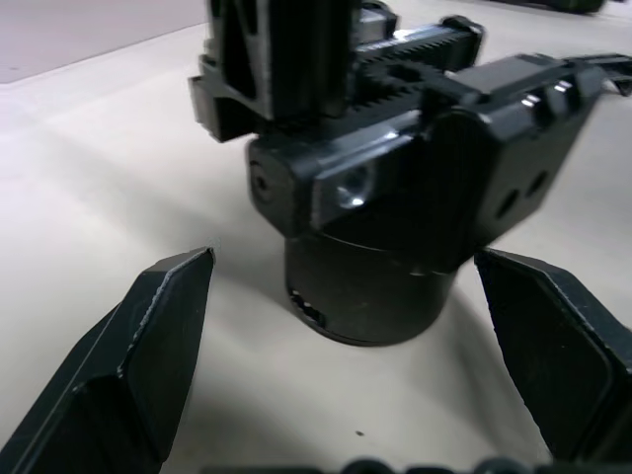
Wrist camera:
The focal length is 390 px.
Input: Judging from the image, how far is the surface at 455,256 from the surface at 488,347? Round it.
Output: I'd say 4 centimeters.
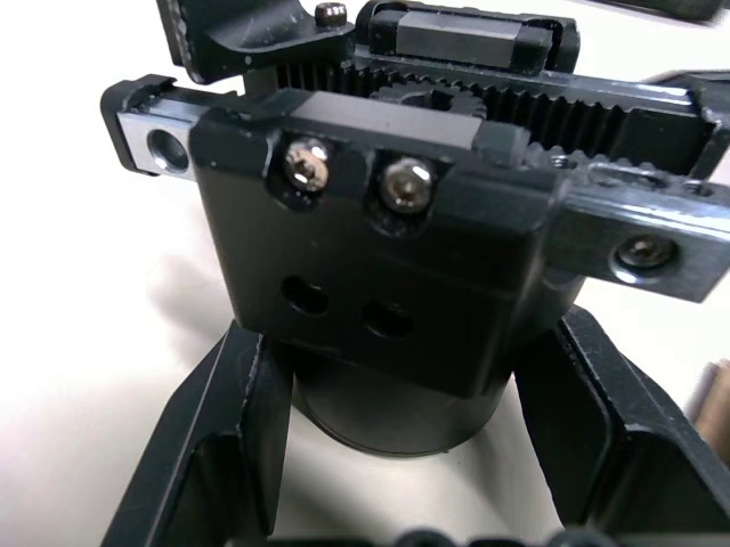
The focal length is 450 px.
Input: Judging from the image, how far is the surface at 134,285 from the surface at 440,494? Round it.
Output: I'd say 9 centimeters.
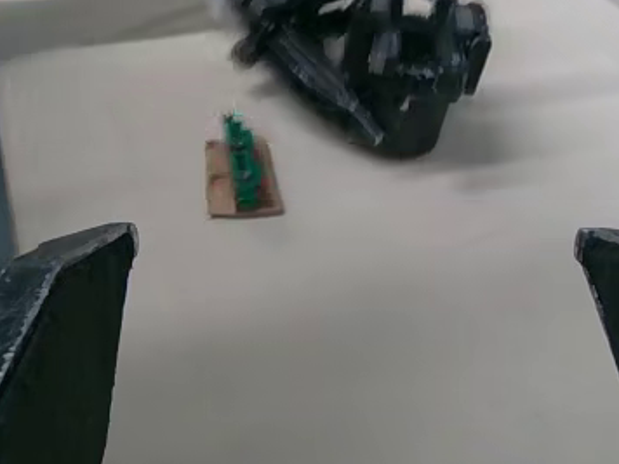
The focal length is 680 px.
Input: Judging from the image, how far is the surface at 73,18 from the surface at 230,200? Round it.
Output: I'd say 18 centimeters.
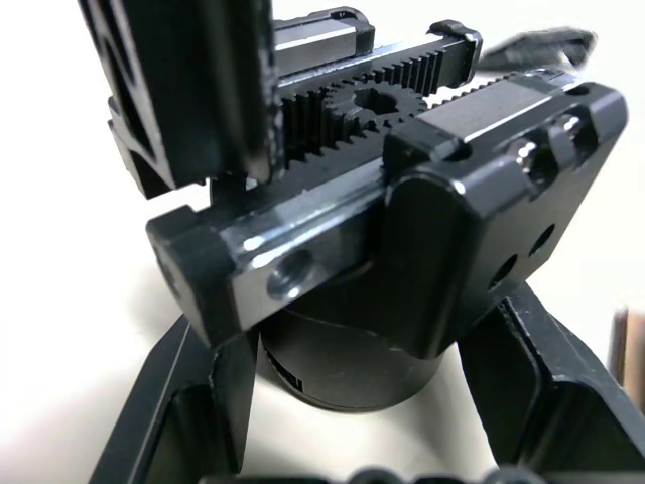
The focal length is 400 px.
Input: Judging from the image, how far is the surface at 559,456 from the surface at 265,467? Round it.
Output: I'd say 6 centimeters.
